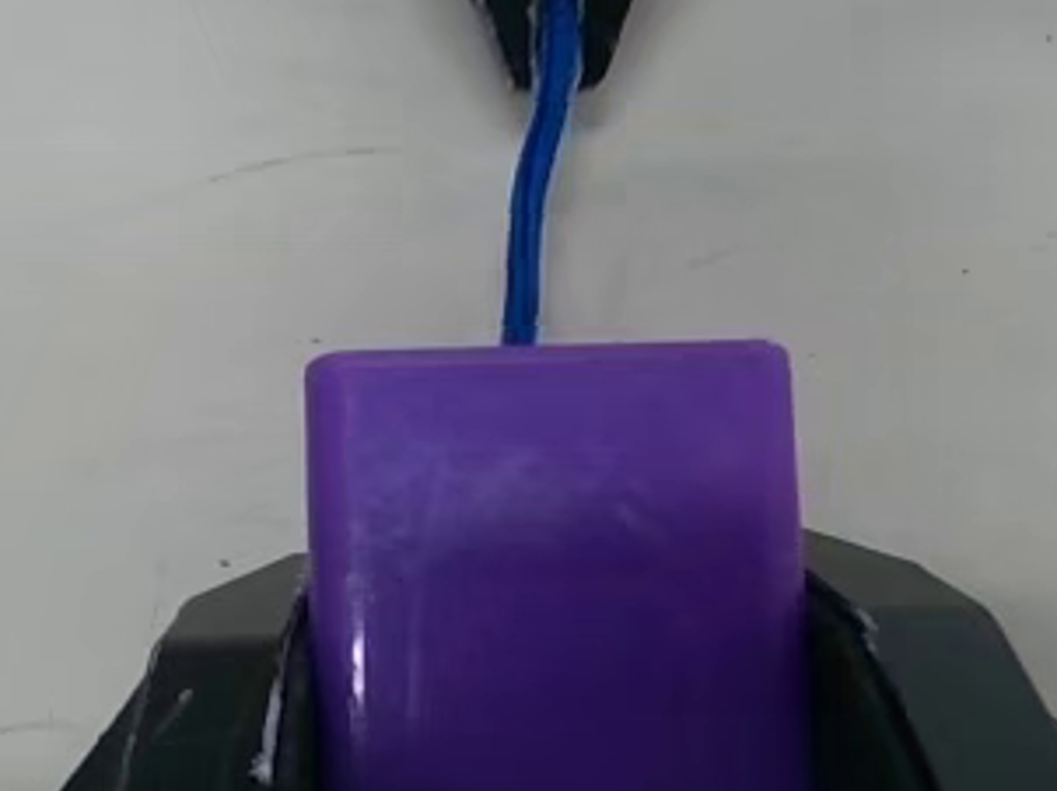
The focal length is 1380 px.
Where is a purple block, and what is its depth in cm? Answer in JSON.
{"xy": [554, 530], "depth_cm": 8.2}
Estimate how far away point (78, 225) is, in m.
0.116
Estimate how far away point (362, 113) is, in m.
0.118
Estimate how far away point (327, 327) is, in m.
0.114
